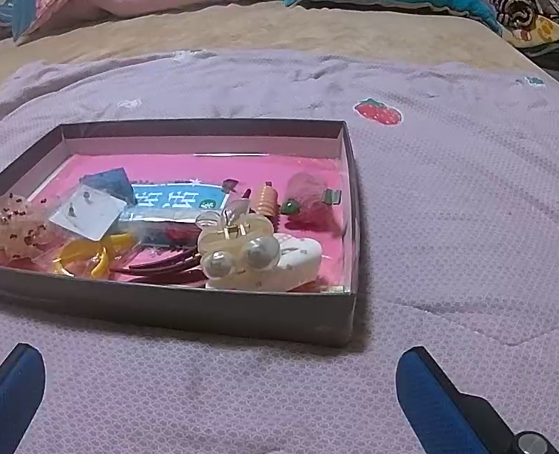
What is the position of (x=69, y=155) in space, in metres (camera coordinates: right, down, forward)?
(-0.230, -0.080, 0.438)

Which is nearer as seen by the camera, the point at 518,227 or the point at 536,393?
the point at 536,393

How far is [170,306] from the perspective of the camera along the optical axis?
232 millimetres

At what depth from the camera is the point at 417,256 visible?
0.293 metres

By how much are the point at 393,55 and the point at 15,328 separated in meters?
0.726

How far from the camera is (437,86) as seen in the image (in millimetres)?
572

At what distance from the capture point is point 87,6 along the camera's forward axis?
1.177 m

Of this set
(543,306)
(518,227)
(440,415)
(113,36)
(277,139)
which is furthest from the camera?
(113,36)

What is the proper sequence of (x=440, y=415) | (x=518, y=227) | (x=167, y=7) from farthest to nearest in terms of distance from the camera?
(x=167, y=7), (x=518, y=227), (x=440, y=415)

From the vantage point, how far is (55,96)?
58.1 centimetres

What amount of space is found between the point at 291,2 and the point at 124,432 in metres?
1.198

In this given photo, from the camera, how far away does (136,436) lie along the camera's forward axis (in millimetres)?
193

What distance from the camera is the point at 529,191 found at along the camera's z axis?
35.1 cm

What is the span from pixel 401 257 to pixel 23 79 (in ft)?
2.287

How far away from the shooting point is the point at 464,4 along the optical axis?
1.054 m

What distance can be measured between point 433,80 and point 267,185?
39.3cm

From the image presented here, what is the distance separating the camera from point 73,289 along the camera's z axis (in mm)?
235

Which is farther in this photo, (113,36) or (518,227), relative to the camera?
(113,36)

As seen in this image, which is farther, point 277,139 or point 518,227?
point 277,139

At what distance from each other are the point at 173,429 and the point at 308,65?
570mm

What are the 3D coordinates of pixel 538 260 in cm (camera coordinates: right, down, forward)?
(19.3, 2.4, 28.2)

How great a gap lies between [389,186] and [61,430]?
30.3 cm

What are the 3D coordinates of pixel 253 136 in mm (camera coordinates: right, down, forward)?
(-24, -87, 414)
